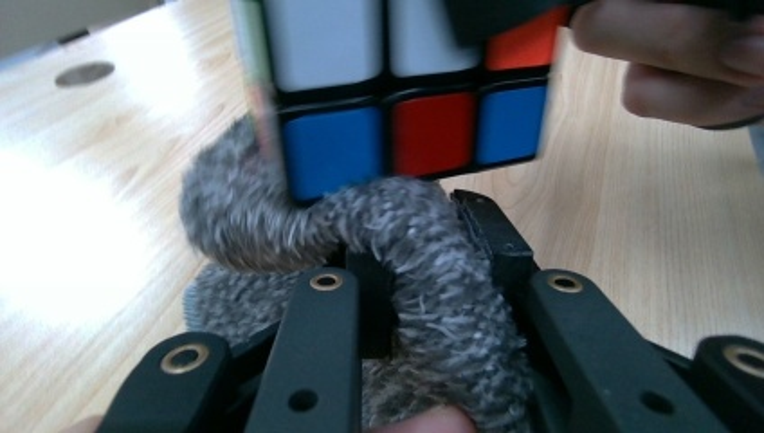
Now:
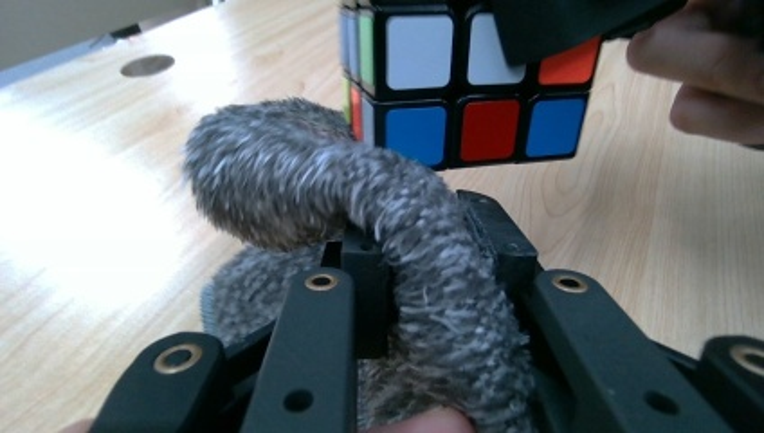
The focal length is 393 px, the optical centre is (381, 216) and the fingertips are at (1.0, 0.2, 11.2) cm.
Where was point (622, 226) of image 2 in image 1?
[570, 214]
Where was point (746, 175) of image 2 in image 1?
[686, 158]
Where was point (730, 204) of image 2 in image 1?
[672, 187]
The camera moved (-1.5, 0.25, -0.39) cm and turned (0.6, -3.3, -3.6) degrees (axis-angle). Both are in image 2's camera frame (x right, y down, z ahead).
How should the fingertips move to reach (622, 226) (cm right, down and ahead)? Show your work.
Match in image 1: (570, 214)
Lens distortion: small
Without the rotation = (570, 214) rotated by (-0.6, 3.3, 3.6) degrees = (598, 231)
Shift in x = 598 - 622 = -24 px
Pixels from centre = 598 - 381 = 217 px
Depth = (focal length * move right - pixels from centre * move ahead) / shift = (393 * (-1.5) - 217 * (-0.39)) / (-24) = (-589.5 - (-84.63)) / (-24) = -504.87 / (-24) = 21.0 cm
Right of the camera = (x - centre x) * depth / focal length = (622 - 381) * 21.0 / 393 = 12.9 cm
Down from the camera = (y - centre y) * depth / focal length = (226 - 216) * 21.0 / 393 = 0.5 cm
Offset = (right, down, depth) - fingertips = (12.9, 0.5, 21.0) - (1.0, 0.2, 11.2) = (11.9, 0.3, 9.8) cm
Is that point where the fingertips would close? no
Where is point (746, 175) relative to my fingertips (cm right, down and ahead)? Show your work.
Match in image 1: (686, 158)
Lens distortion: small
Without the rotation = (686, 158) rotated by (-0.6, 3.3, 3.6) degrees = (727, 180)
Shift in x = 727 - 746 = -19 px
Pixels from centre = 727 - 381 = 346 px
Depth = (focal length * move right - pixels from centre * move ahead) / shift = (393 * (-1.5) - 346 * (-0.39)) / (-19) = (-589.5 - (-134.94)) / (-19) = -454.56 / (-19) = 23.9 cm
Right of the camera ≈ 22.5 cm
Down from the camera ≈ -2.5 cm
Offset = (right, down, depth) - fingertips = (22.5, -2.5, 23.9) - (1.0, 0.2, 11.2) = (21.5, -2.7, 12.7) cm
Is that point where the fingertips would close? no
